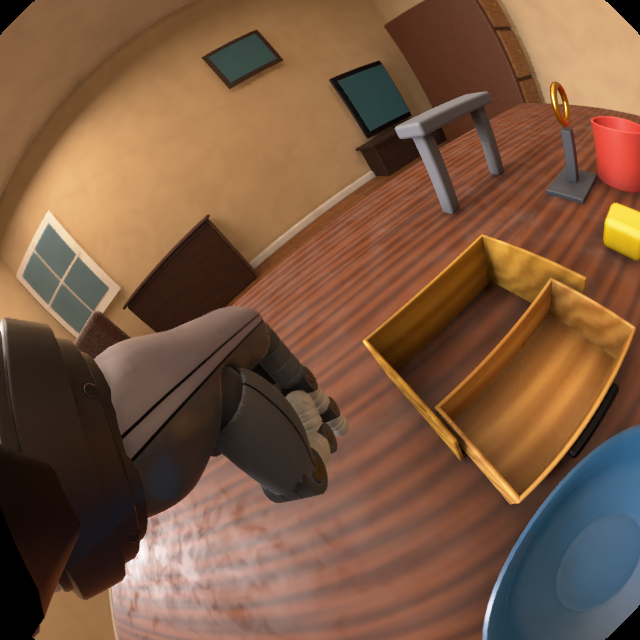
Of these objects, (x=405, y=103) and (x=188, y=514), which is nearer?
(x=188, y=514)

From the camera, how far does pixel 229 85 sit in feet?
6.176

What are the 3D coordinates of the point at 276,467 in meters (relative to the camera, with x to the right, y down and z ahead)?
(-0.014, 0.048, 0.074)

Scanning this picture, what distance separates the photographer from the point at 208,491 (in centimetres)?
23.3

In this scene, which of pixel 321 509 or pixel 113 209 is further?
pixel 113 209

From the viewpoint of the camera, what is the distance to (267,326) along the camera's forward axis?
131 mm

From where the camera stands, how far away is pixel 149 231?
7.981 ft

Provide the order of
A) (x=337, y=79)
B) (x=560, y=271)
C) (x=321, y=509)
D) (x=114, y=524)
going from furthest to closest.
1. (x=337, y=79)
2. (x=321, y=509)
3. (x=560, y=271)
4. (x=114, y=524)

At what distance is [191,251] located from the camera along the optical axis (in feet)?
7.791

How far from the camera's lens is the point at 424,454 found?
6.14 inches

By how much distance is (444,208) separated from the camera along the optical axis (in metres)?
0.314

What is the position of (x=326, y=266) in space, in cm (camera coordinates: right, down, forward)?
(1.0, -8.5, 40.6)

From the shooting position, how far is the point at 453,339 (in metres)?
0.202

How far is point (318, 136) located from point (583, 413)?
3399 millimetres

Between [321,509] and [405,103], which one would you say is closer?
[321,509]

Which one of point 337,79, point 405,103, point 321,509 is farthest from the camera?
point 405,103

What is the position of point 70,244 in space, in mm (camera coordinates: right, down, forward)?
(-2996, -907, 1970)

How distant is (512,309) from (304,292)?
0.285m

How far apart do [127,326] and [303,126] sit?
340.3cm

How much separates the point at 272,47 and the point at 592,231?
354.8cm

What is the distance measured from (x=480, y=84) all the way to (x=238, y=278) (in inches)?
135.99

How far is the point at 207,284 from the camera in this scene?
2.603 meters

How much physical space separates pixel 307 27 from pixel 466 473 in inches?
161.40
